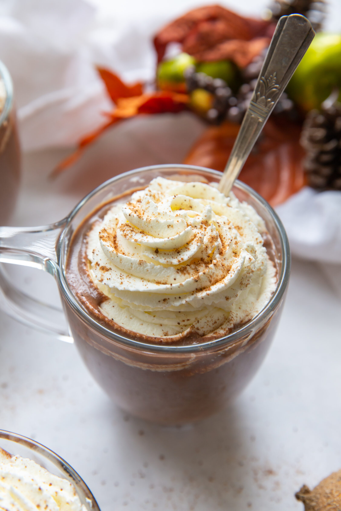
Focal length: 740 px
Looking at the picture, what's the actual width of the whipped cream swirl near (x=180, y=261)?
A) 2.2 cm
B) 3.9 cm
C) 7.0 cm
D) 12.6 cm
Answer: C)
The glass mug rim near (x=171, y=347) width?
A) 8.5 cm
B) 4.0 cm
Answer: A)
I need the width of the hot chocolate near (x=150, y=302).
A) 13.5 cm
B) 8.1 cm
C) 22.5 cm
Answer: B)
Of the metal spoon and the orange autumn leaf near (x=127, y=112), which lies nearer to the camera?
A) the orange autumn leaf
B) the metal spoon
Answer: B)
